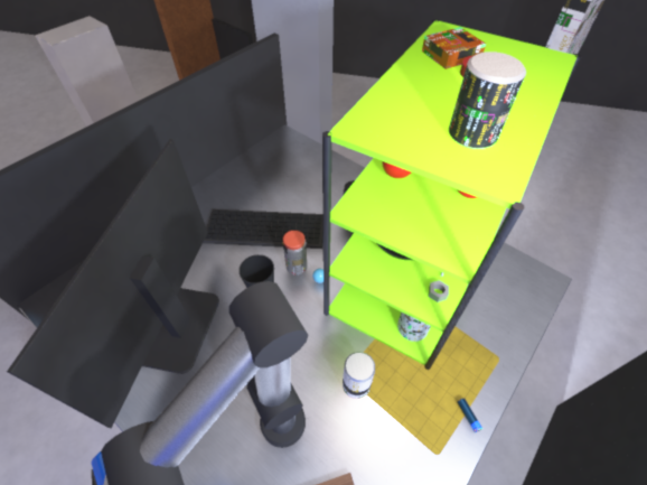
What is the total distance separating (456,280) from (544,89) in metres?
0.41

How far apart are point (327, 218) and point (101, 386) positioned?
1.736 ft

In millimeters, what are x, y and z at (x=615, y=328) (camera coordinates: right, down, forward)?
(1311, 388, 1740)

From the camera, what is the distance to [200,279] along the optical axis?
110.9cm

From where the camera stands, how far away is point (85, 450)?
146.3 cm

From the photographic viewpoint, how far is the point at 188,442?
46.9 centimetres

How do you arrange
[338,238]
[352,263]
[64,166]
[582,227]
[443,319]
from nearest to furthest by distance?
1. [443,319]
2. [352,263]
3. [64,166]
4. [338,238]
5. [582,227]

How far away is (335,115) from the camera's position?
272.4 cm

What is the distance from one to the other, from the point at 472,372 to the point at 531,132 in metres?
0.60

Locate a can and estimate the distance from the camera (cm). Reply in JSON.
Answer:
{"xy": [485, 99], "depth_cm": 50.3}

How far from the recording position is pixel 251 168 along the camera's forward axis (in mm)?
1389

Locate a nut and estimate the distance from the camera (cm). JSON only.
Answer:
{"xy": [441, 288], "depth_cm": 84.8}

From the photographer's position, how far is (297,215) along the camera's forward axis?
1231 millimetres

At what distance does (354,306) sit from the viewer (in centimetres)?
104.2

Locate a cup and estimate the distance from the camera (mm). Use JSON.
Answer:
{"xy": [256, 270], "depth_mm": 1062}

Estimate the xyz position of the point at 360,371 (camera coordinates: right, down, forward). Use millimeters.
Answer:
(79, 270, 823)

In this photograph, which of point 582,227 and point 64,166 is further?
point 582,227

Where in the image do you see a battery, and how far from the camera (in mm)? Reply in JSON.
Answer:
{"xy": [469, 414], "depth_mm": 864}

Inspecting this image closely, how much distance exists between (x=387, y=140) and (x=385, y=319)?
1.851 ft

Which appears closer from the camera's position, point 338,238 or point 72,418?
point 338,238

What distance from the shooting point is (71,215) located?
105.0 cm
